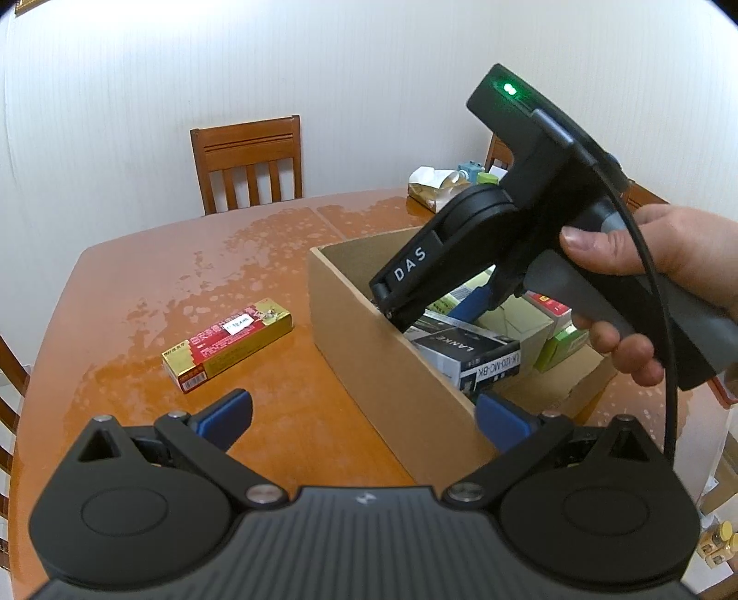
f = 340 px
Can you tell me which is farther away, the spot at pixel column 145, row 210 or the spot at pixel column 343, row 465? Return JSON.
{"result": "spot at pixel column 145, row 210"}
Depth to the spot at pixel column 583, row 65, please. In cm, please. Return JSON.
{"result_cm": 79.6}
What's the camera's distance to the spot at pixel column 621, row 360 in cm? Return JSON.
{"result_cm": 12.3}
